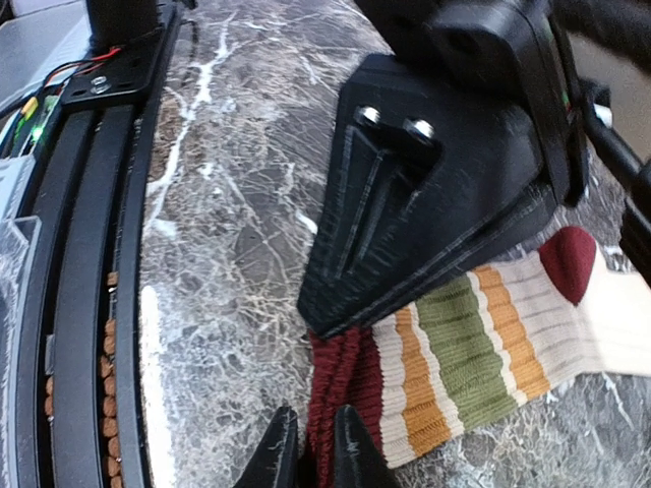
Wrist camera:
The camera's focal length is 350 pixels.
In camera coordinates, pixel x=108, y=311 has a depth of 134 mm.
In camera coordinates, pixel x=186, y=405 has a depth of 114 mm.
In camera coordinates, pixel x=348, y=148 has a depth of 101 mm.
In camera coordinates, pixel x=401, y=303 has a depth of 96 mm.
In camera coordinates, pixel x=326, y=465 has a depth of 94 mm.
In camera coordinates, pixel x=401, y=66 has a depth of 90 mm.
